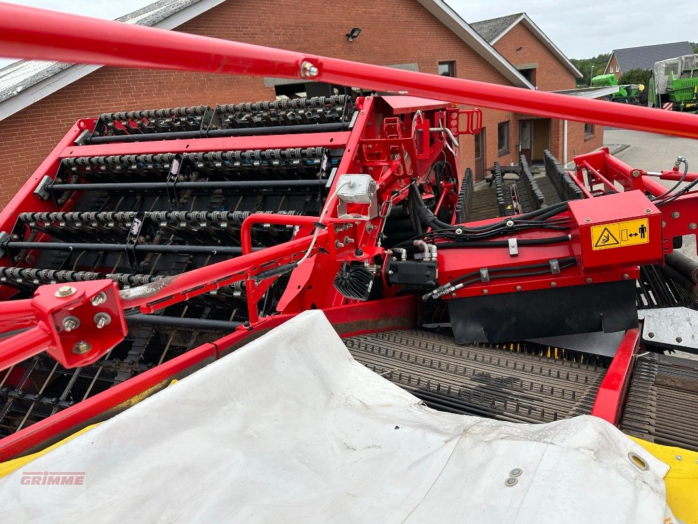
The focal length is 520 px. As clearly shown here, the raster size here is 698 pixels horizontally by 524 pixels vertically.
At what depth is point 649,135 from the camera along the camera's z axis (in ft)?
102

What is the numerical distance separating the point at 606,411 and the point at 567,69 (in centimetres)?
2537

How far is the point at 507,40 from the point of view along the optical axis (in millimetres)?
19703

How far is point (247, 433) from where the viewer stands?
1.62m

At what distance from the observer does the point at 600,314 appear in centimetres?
323

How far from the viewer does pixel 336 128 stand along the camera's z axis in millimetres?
4043

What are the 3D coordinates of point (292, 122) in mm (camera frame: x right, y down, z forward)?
(-479, -1176, 4414)

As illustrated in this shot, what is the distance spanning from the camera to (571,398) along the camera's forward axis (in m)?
2.50

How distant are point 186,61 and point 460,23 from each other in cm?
1654

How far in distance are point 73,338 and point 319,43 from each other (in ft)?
39.4

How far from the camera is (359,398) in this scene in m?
1.89

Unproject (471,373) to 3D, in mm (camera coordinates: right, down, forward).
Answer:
(660, 603, 2822)

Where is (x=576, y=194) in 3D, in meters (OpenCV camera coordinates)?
(2.35, -0.70, 5.39)

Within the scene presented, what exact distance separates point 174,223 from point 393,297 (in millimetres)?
1676

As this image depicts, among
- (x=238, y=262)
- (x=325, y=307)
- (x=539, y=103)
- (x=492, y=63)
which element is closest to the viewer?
(x=539, y=103)

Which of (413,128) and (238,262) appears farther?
(413,128)

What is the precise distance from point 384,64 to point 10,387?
12.1 m

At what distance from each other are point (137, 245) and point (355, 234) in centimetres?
165

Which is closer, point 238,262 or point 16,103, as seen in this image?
point 238,262

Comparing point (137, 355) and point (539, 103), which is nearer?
point (539, 103)

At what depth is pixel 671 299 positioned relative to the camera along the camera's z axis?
153 inches

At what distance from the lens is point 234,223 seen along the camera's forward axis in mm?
3646

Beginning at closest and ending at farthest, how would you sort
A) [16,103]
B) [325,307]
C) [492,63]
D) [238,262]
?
[238,262]
[325,307]
[16,103]
[492,63]
